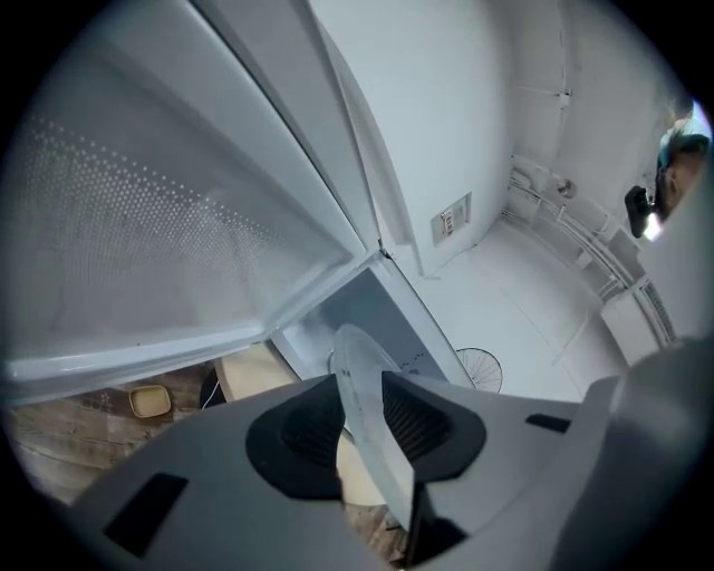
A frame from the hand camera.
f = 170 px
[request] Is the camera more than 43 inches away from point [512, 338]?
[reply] yes
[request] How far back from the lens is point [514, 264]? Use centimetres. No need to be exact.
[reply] Point [514, 264] lies at roughly 169 centimetres from the camera.
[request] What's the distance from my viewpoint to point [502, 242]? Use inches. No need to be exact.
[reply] Point [502, 242] is at a depth of 73 inches.
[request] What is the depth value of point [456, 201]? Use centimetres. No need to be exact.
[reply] The distance between the lens and point [456, 201] is 137 centimetres.
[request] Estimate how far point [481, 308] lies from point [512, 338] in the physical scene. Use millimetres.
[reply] Point [512, 338] and point [481, 308] are 495 millimetres apart.
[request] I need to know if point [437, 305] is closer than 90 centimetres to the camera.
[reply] no
